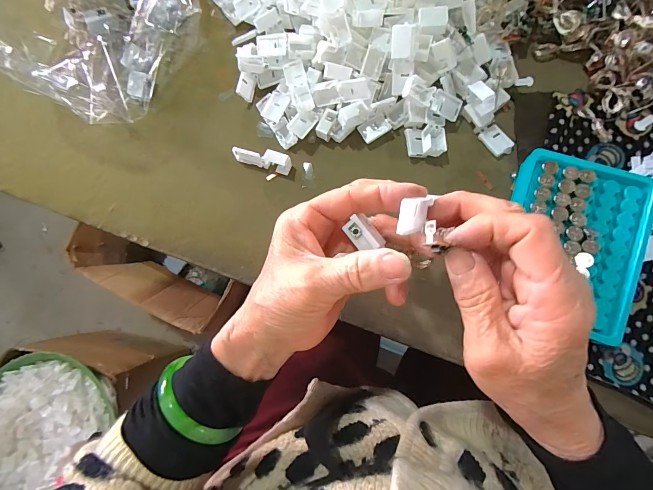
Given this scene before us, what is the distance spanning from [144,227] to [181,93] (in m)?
0.147

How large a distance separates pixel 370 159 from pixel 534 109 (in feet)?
0.506

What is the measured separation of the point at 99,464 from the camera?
0.777ft

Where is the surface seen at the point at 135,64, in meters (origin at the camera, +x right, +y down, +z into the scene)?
(-0.196, -0.185, 0.339)

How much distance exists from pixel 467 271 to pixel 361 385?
24.0cm

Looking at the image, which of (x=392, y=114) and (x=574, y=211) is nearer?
(x=574, y=211)

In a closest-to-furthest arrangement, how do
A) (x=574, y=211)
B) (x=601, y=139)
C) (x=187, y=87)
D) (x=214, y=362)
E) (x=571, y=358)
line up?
(x=571, y=358) → (x=214, y=362) → (x=574, y=211) → (x=601, y=139) → (x=187, y=87)

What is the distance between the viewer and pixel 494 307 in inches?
6.62

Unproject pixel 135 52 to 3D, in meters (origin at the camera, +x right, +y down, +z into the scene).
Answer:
(-0.195, -0.197, 0.337)

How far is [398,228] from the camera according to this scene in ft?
0.596

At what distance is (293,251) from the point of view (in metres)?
0.198

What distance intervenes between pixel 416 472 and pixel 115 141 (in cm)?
40.9

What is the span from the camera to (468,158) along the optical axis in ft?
1.011

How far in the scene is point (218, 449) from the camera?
0.255 metres

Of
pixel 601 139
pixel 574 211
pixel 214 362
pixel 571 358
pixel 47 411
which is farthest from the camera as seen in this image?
pixel 47 411

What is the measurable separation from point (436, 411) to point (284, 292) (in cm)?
21.8

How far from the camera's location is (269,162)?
0.323 meters

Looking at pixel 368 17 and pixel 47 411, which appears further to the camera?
pixel 47 411

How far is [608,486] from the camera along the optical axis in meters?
0.187

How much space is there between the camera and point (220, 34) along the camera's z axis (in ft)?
1.172

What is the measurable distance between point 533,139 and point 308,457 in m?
0.346

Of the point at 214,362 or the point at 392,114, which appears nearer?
the point at 214,362

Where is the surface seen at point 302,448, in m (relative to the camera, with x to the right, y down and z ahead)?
(-0.022, 0.182, 0.296)
